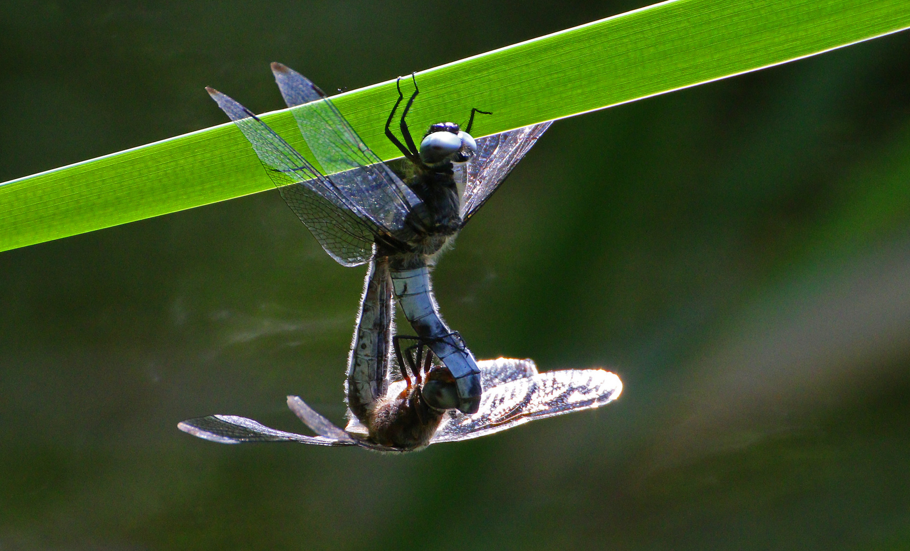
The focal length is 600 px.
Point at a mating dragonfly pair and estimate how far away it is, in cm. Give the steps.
Location: (400, 271)
Edges: (277, 63), (459, 438)
Span in the image = sqrt((459 - 277)^2 + (438 - 63)^2) = 417 px
Actual span ≈ 6.7 cm
Distance from the camera = focal length * actual span / span in the image = 600 * 6.7 / 417 = 9.6 cm
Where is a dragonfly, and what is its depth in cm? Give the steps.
Location: (494, 409)
Edges: (185, 431), (622, 387)
Span in the image = sqrt((622 - 185)^2 + (431 - 387)^2) = 439 px
Actual span ≈ 7.2 cm
Distance from the camera = focal length * actual span / span in the image = 600 * 7.2 / 439 = 9.8 cm
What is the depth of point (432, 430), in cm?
9.9
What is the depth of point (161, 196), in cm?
9.3
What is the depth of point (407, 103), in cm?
9.2
